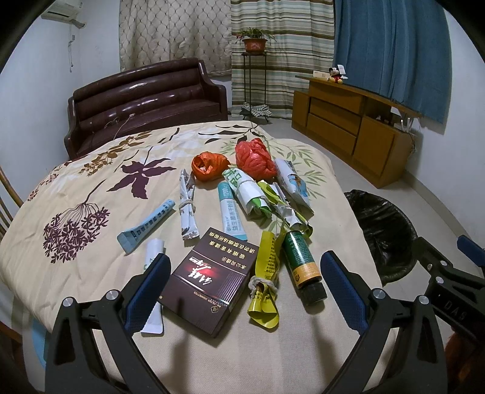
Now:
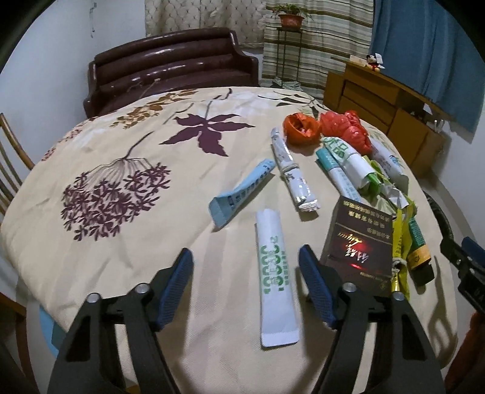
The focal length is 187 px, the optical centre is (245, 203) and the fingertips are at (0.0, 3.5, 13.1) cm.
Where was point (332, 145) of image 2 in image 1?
[230, 176]
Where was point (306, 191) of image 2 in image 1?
[190, 222]
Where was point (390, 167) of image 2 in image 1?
[287, 187]
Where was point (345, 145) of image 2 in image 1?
[239, 174]
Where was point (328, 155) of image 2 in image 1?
[226, 186]
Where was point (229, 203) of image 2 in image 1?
[133, 235]
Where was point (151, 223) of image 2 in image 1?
[92, 250]
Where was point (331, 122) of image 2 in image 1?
[238, 153]
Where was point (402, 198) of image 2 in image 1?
[293, 217]
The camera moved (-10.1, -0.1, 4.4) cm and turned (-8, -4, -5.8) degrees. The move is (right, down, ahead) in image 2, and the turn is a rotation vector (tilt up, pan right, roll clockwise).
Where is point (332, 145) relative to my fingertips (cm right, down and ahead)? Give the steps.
In image 1: (230, 176)
Lens distortion: too large to triangulate
Depth ≈ 19.6 cm
Right of the camera ≈ 10.3 cm
Down from the camera ≈ -6.9 cm
From the fingertips = (right, down, depth) - fingertips = (10.3, -6.9, 19.6) - (0.0, 3.5, 13.1) = (10.3, -10.4, 6.5) cm
If I closed now, would that point be between the fingertips? no
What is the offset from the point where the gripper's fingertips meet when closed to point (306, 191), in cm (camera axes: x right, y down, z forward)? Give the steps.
In image 1: (190, 222)
Lens distortion: small
Corrected for the turn = (190, 222) rotated by (8, 4, 5.8) degrees = (204, 191)
Disparity in x = 204 - 306 = -102 px
Pixels from centre = 204 - 245 = -41 px
Depth = (focal length * move right - pixels from centre * move ahead) / disparity = (187 * (-10.1) - (-41) * 4.4) / (-102) = (-1888.7 - (-180.4)) / (-102) = -1708.3 / (-102) = 16.7 cm
Right of the camera ≈ 5.7 cm
Down from the camera ≈ -1.2 cm
From the fingertips = (right, down, depth) - fingertips = (5.7, -1.2, 16.7) - (0.0, 3.5, 13.1) = (5.7, -4.7, 3.6) cm
If I closed now, would that point be between the fingertips? no
